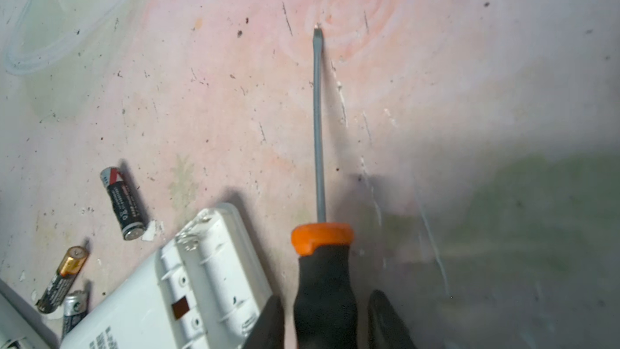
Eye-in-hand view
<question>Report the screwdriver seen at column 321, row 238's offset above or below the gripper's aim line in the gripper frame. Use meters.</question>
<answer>0.02 meters up.</answer>
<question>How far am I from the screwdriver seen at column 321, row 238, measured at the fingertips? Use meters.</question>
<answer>~0.02 meters.</answer>
